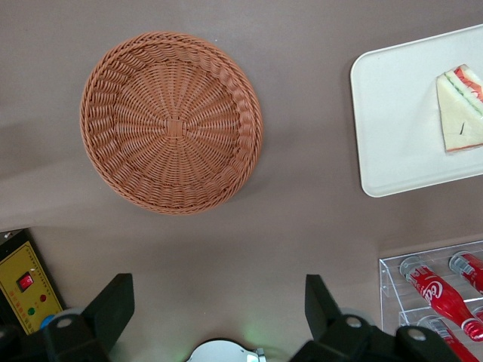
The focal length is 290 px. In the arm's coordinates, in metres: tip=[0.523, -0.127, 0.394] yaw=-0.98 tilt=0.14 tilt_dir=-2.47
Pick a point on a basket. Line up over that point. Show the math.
Basket: at (171, 127)
Going straight down, the gripper lands at: (232, 150)
Error right in the picture ≈ -0.105 m
Error up in the picture ≈ 0.041 m
Picture right, in the arm's axes = (cos(yaw), sin(yaw)) = (cos(-0.98), sin(-0.98)) = (0.557, -0.830)
Picture up, in the arm's axes = (-sin(yaw), cos(yaw)) = (0.830, 0.557)
Move = error right * picture right + error up * picture up = -0.105 * (0.557, -0.830) + 0.041 * (0.830, 0.557) = (-0.024, 0.110) m
Goal = tip + move = (0.523, -0.127) + (-0.024, 0.110) = (0.499, -0.017) m
Length of the move = sqrt((-0.024)^2 + 0.110^2) = 0.113 m
Lined up before moving (within 0.02 m)? 0.113 >= 0.02, so no
